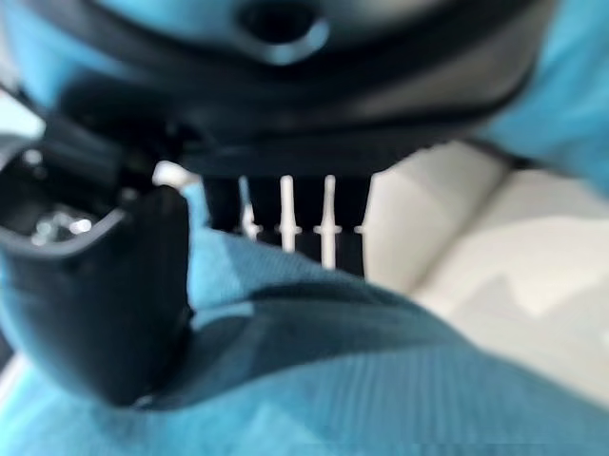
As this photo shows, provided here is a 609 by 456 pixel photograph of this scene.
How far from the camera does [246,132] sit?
6.3cm

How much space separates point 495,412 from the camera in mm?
60

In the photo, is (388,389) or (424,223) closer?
(388,389)

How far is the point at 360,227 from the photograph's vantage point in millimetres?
126

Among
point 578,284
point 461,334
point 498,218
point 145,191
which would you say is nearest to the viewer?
point 145,191

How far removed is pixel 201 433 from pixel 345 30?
0.080 m

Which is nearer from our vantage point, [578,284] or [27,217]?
[27,217]

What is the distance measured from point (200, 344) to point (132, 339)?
0.018 metres

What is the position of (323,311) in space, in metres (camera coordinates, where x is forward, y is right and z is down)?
(0.084, 0.006, 0.022)

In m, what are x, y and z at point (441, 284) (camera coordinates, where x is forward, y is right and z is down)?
(0.369, 0.177, 0.060)

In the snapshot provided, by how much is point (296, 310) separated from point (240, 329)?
0.016m

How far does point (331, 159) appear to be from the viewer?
0.242ft

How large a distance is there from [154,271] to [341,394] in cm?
4.9

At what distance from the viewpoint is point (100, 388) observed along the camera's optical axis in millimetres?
65

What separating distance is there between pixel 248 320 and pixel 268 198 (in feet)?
0.159

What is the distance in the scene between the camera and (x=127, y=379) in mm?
67

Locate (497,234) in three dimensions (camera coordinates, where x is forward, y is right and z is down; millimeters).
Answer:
(347, 234, -4)

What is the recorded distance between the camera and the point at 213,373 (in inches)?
2.79

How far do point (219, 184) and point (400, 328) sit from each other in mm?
74

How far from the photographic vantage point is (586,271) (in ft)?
0.855

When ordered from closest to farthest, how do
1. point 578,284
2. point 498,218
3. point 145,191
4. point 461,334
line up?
point 145,191 → point 461,334 → point 578,284 → point 498,218

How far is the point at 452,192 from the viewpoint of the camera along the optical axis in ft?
1.227

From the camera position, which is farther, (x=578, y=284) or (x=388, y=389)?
(x=578, y=284)
